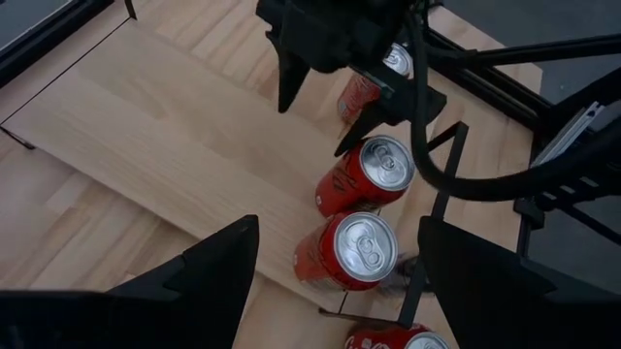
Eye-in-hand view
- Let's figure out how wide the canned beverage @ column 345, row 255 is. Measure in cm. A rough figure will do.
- 6 cm, roughly.
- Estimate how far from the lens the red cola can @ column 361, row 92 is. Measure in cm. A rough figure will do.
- It's 42 cm away.
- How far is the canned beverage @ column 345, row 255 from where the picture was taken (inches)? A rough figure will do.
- About 10 in from the camera.
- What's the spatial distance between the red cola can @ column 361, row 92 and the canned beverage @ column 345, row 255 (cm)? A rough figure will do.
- Roughly 25 cm.
